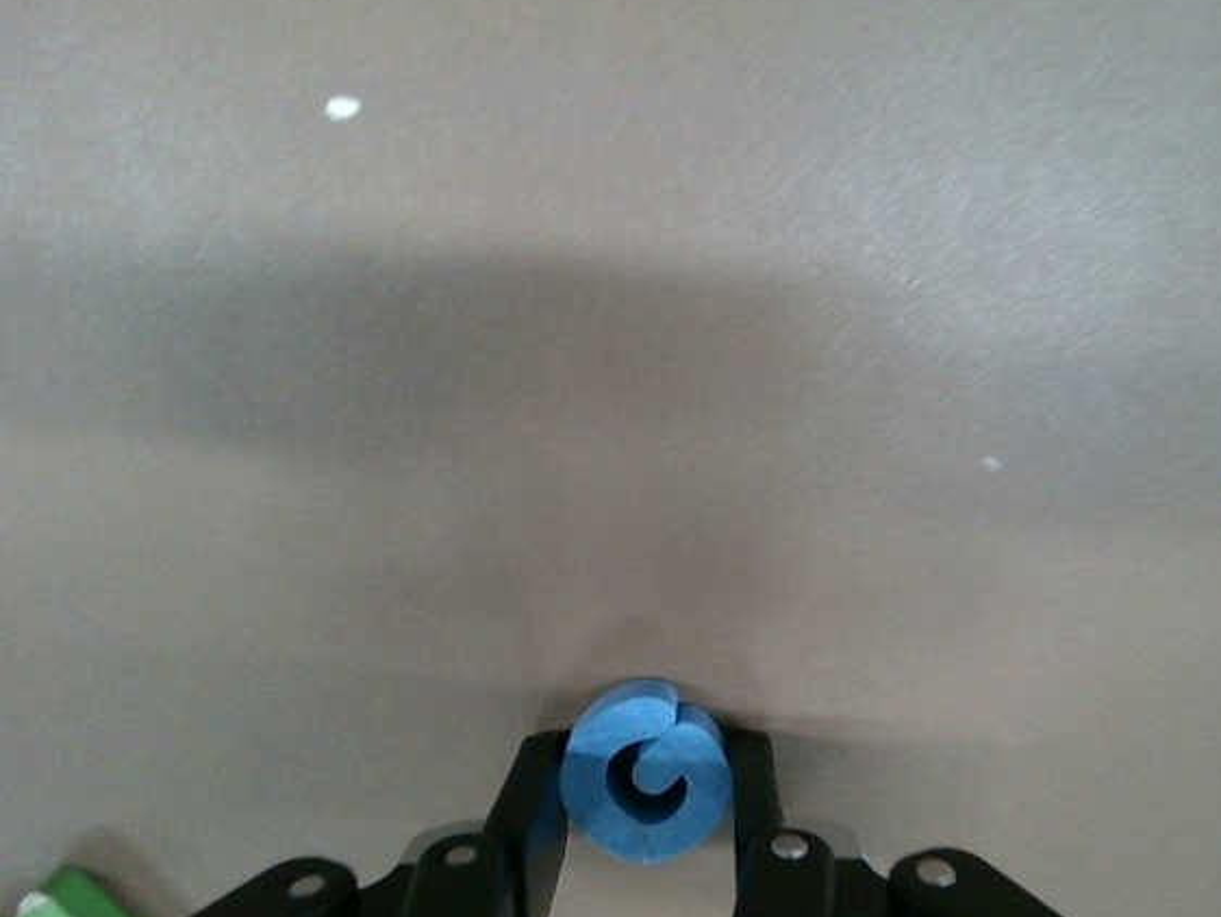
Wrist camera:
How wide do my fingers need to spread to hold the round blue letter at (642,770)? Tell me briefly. The width of the round blue letter at (642,770) is 3.1 cm.
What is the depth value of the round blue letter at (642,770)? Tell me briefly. The camera is separated from the round blue letter at (642,770) by 14.9 cm.
